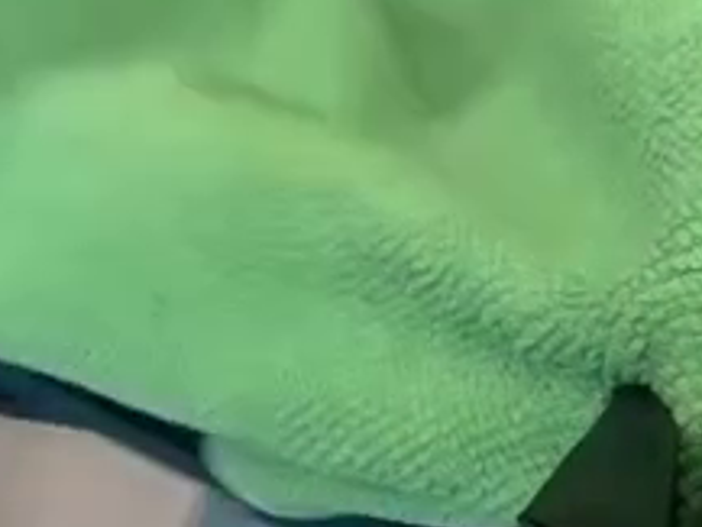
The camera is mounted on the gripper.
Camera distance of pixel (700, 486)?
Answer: Pixel (700, 486) sits about 8.7 cm away.
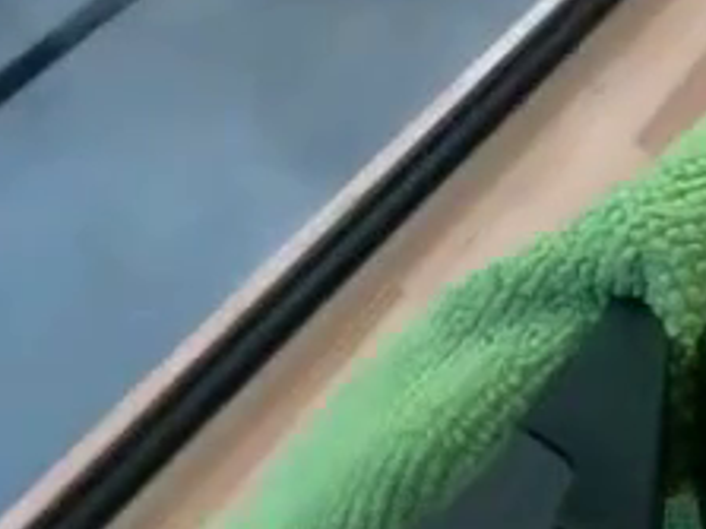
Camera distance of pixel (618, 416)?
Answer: Pixel (618, 416) sits about 7.4 cm away.
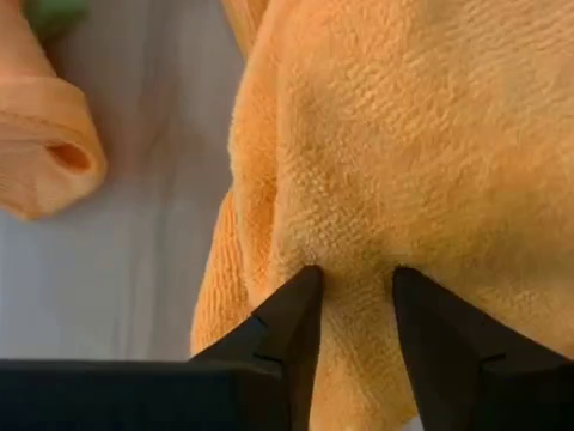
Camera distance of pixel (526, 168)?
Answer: Pixel (526, 168) sits about 9.4 cm away.
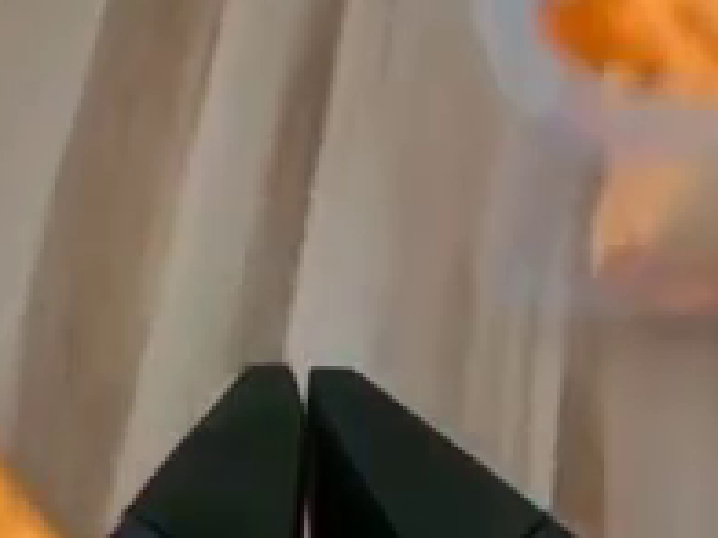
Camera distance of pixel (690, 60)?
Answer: Pixel (690, 60) sits about 35.3 cm away.
